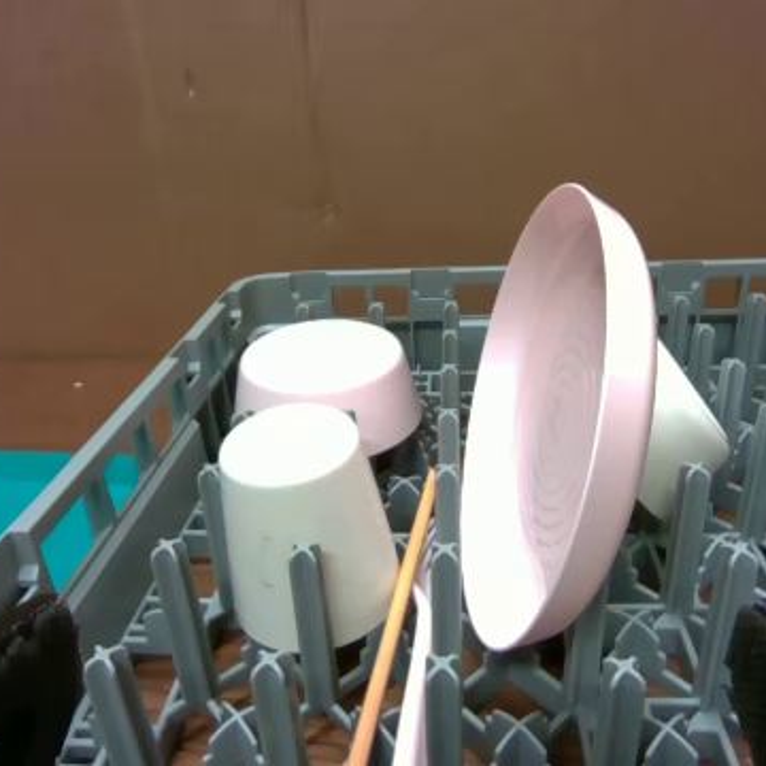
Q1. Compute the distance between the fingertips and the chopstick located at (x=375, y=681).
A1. 18.7cm

